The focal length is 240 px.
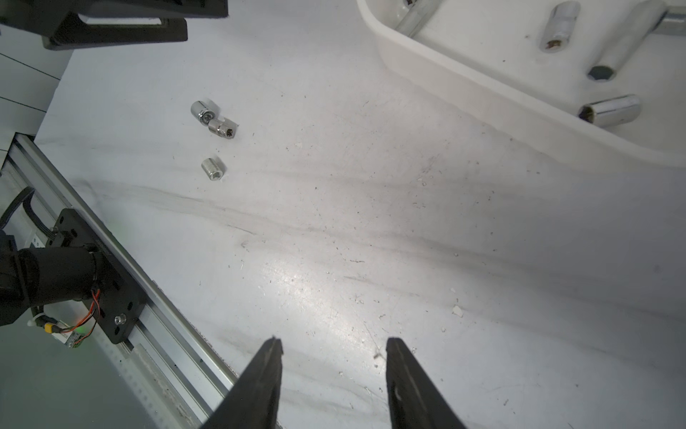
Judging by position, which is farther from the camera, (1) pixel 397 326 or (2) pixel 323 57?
(2) pixel 323 57

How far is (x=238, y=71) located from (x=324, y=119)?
0.129 meters

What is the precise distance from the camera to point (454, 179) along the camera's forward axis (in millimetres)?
205

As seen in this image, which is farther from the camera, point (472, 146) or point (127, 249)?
point (127, 249)

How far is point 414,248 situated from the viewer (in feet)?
0.690

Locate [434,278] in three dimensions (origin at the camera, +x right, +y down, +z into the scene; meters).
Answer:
(0.084, 0.050, 0.204)

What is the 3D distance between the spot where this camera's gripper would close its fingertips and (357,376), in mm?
150

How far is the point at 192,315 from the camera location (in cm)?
27.6

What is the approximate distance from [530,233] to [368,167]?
139 millimetres

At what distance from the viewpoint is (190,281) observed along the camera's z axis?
0.921ft

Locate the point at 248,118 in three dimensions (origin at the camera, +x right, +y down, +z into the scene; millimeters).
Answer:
(-99, -102, 274)

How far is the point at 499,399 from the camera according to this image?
0.184 m

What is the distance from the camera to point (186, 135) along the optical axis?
30.0 centimetres

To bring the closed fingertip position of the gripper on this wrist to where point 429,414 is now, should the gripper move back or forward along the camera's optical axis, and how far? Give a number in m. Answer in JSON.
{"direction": "back", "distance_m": 0.035}

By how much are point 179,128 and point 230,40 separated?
11.9 cm

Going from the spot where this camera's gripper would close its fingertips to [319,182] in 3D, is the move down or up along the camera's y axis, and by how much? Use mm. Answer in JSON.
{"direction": "up", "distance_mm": 81}

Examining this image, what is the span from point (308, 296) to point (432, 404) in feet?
0.602

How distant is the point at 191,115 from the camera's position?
30.1cm

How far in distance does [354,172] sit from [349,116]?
53 millimetres

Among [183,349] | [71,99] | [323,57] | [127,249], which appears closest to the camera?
[323,57]

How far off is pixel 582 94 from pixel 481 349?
19.6 cm

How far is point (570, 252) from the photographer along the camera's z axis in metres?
0.177

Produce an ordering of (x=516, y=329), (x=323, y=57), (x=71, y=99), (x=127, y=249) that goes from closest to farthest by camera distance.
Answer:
1. (x=516, y=329)
2. (x=323, y=57)
3. (x=127, y=249)
4. (x=71, y=99)

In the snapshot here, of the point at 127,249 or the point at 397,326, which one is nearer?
the point at 397,326

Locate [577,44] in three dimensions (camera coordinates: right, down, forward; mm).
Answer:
(186, -121, 183)

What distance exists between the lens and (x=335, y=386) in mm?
222

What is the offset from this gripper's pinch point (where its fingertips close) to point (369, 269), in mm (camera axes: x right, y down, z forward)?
(31, -4, 125)
